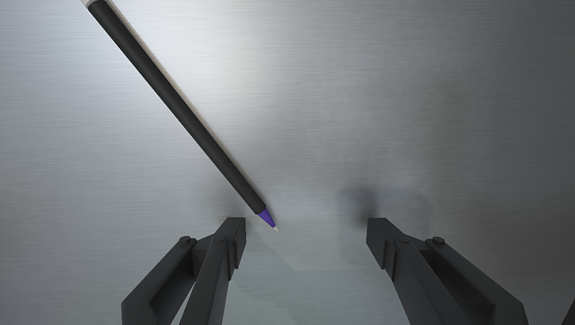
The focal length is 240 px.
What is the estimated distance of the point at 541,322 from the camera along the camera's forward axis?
0.588 feet

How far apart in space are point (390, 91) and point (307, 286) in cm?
12.6

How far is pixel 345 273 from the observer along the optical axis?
15.2 centimetres

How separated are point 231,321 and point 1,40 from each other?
0.614 feet

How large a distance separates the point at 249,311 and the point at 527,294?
0.194 m

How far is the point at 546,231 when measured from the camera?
0.150 meters

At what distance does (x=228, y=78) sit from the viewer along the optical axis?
0.109 m

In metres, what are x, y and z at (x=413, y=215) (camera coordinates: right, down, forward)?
(0.074, 0.031, 0.140)

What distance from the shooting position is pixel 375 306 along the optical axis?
16.3cm

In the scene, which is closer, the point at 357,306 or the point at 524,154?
the point at 524,154

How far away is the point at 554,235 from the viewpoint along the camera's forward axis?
0.498ft

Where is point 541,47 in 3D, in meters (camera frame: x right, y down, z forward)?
(0.120, -0.054, 0.113)

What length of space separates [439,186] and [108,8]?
0.177 m

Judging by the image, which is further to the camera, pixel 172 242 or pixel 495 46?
pixel 172 242

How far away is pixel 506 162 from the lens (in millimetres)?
132

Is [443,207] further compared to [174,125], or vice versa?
[443,207]

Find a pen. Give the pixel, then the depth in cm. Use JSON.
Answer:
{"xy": [175, 103], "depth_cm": 10.4}

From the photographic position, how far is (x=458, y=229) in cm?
14.6
